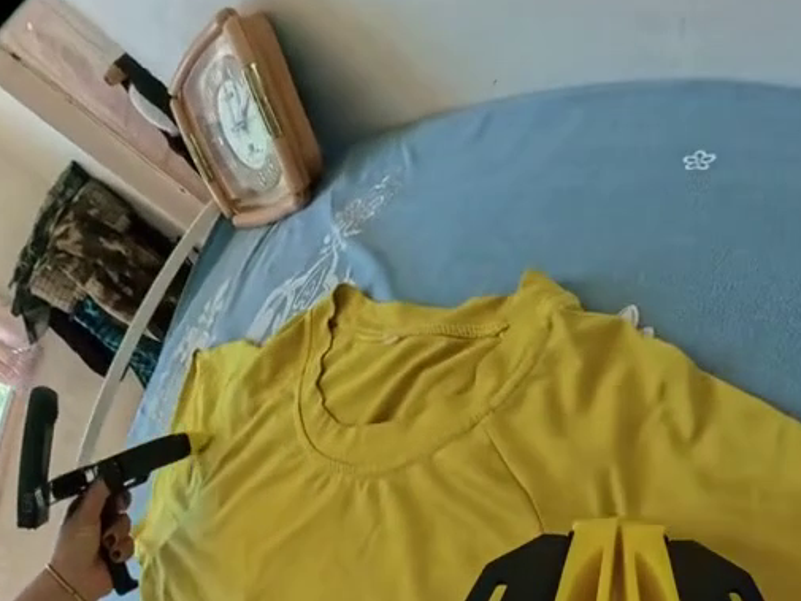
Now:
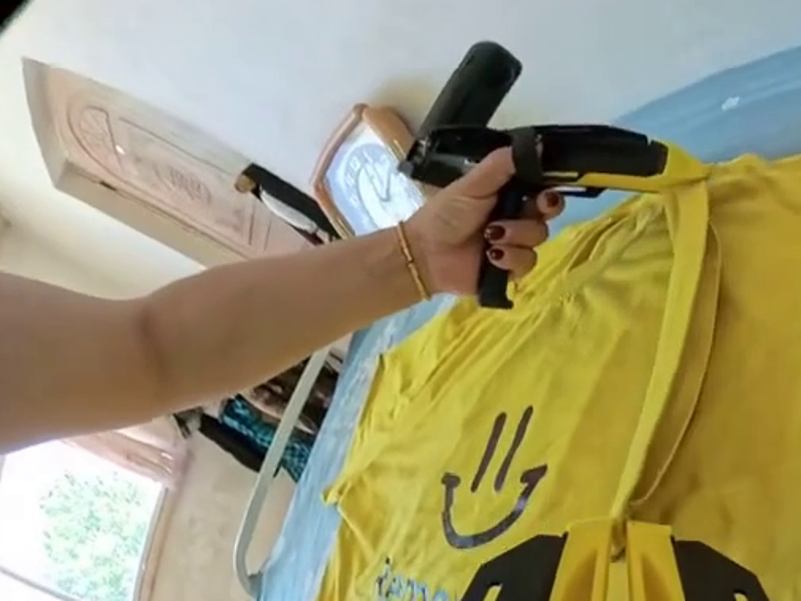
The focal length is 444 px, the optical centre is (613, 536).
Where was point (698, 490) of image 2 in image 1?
out of view
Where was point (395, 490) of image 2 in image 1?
out of view
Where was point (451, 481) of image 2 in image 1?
out of view
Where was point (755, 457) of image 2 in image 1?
out of view
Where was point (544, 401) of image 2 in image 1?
out of view
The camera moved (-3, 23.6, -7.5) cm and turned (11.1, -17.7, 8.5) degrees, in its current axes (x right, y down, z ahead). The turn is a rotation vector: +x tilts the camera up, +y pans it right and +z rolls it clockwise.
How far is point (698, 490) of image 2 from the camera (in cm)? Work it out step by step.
Same point in image 1: out of view, so can't triangulate
Depth ≈ 21.2 cm
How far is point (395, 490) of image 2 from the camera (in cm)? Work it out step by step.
Same point in image 1: out of view, so can't triangulate
Depth ≈ 44.1 cm
